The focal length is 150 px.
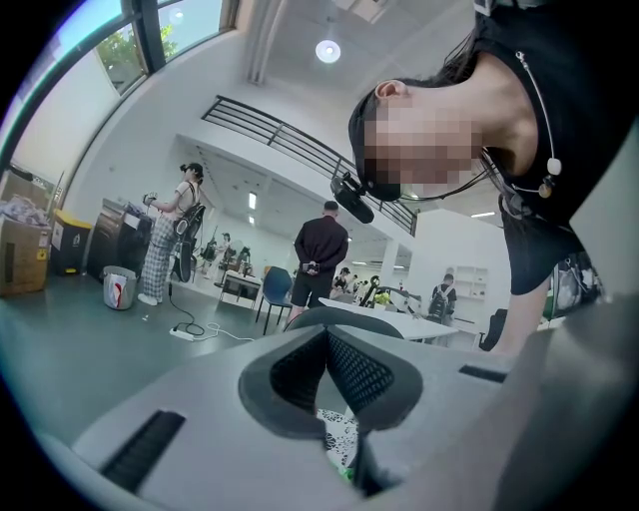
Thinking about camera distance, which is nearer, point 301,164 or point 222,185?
point 301,164

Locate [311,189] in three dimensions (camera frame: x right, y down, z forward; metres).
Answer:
(-0.194, -1.217, 2.714)

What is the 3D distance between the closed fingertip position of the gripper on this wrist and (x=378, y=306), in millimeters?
1022

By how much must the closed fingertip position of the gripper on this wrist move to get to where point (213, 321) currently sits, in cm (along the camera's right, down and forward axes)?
(-125.1, 73.9, 131.5)

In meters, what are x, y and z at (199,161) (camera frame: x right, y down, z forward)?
(-2.805, -2.122, 2.567)

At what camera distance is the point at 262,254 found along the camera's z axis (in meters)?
4.870

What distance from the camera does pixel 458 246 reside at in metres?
2.867

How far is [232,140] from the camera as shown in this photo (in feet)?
6.672

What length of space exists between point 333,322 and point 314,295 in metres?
1.055

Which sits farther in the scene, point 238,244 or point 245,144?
point 238,244

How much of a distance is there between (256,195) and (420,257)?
15.157 feet

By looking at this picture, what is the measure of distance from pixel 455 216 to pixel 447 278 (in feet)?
5.673

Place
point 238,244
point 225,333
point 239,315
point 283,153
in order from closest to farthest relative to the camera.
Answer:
point 225,333
point 239,315
point 283,153
point 238,244

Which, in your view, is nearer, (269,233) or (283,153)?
(283,153)

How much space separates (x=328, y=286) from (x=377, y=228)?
8.418ft

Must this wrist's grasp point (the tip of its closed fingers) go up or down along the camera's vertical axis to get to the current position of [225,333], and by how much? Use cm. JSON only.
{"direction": "down", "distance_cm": 77.9}

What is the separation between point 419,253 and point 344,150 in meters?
3.377

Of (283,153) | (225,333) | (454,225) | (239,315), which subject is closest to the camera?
(225,333)

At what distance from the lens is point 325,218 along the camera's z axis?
1563 millimetres

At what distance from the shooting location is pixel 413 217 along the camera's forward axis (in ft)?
14.340

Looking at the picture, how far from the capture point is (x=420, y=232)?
3995 mm

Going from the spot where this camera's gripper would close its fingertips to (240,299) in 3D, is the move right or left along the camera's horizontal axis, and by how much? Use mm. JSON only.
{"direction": "left", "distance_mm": 1401}

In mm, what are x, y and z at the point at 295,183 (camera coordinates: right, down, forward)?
(-481, -1290, 2593)

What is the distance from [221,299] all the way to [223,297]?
4.8 cm

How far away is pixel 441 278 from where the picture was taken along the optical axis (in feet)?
9.836

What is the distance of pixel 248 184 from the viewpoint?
330.9 centimetres

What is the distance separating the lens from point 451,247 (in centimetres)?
302.0
